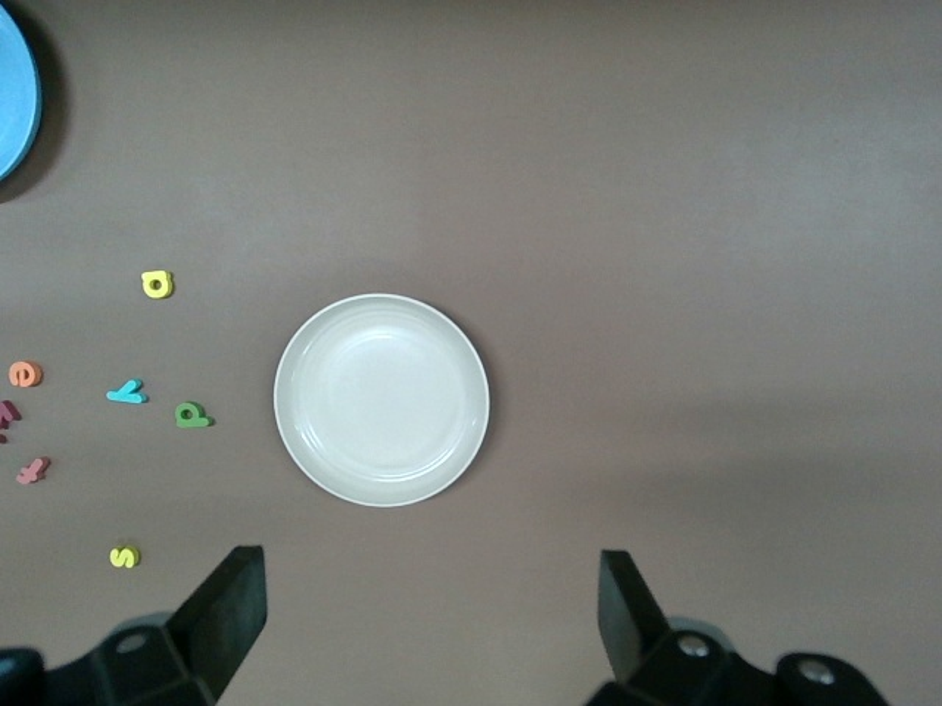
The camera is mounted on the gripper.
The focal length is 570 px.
Tell me how much farther the gripper must advance to line up with the plate @ (380, 383). Report lengths in cm. Digits only. 37.6
To get my fingers lined up with the plate @ (380, 383), which way and how far do I move sideways in cm? Digits only. Use signs: + is left. 7.5
